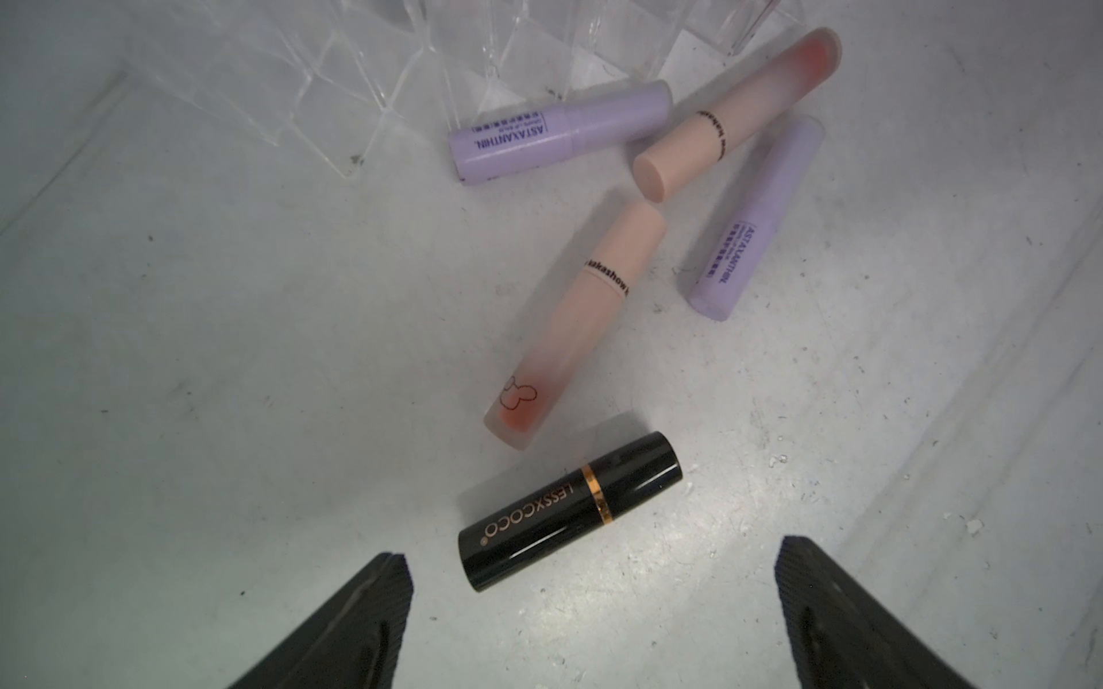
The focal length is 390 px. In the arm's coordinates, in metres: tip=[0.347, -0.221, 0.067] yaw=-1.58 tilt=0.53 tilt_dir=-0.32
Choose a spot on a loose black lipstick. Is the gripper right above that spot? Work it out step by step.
Loose black lipstick: pixel (569, 510)
Spot straight below the gripper: (553, 515)
Error right in the image ~ 0.005 m
Error up in the image ~ 0.001 m
Image right, in the arm's axes = (cos(yaw), sin(yaw)) = (cos(-1.58), sin(-1.58)) = (-0.009, -1.000)
Image up, in the arm's axes = (-sin(yaw), cos(yaw)) = (1.000, -0.009)
Move = error right * image right + error up * image up = 0.005 * (-0.009, -1.000) + 0.001 * (1.000, -0.009) = (0.001, -0.005) m
New position = tip + move = (0.347, -0.221) + (0.001, -0.005) = (0.348, -0.226) m
Distance to move = sqrt(0.001**2 + (-0.005)**2) = 0.005 m
Lined up (within 0.02 m)? 0.005 < 0.02, so yes
